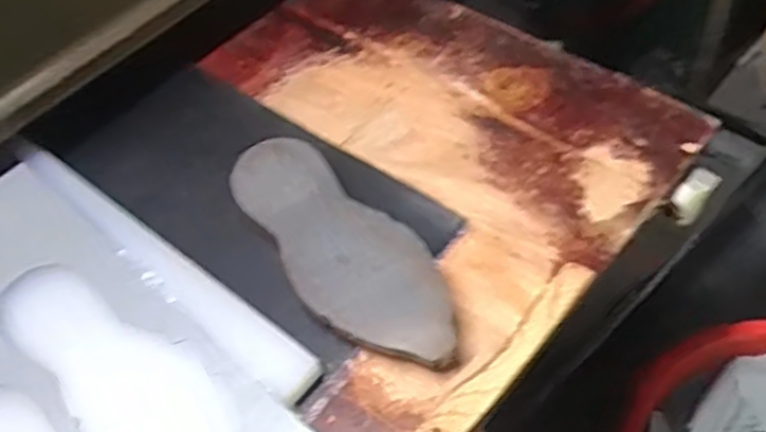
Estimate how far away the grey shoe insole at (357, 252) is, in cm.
64.1
